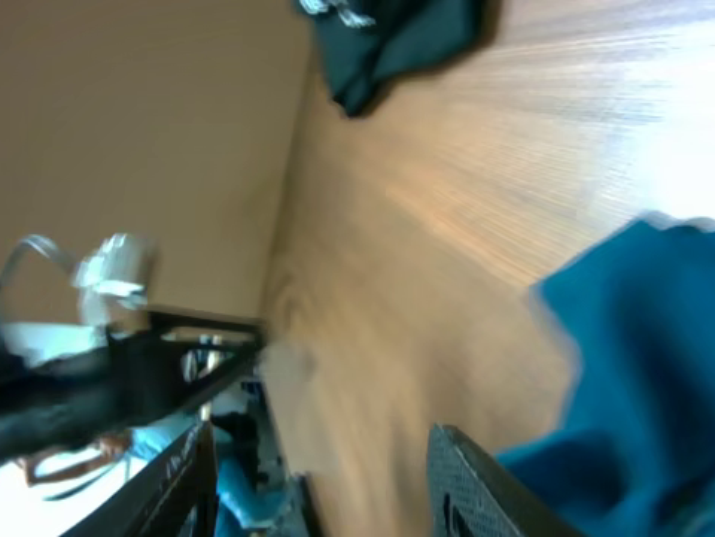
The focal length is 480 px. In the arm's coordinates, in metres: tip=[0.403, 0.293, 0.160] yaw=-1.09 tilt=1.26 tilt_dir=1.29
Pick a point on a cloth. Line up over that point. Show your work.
Cloth: pixel (674, 457)
Where the gripper would land: (682, 435)
Gap right in the picture: about -0.003 m
Gap up in the picture: about -0.005 m
Picture right, in the arm's axes = (cos(yaw), sin(yaw)) = (cos(-1.09), sin(-1.09)) = (0.462, -0.887)
Picture up, in the arm's axes = (-sin(yaw), cos(yaw)) = (0.887, 0.462)
Move = gap right * picture right + gap up * picture up = -0.003 * (0.462, -0.887) + (-0.005) * (0.887, 0.462) = (-0.006, 0.000) m
Goal = tip + move = (0.403, 0.293) + (-0.006, 0.000) = (0.397, 0.293) m
Length of the move = sqrt((-0.006)^2 + 0.000^2) = 0.006 m
Lined up already (within 0.02 m)? 0.006 < 0.02, so yes
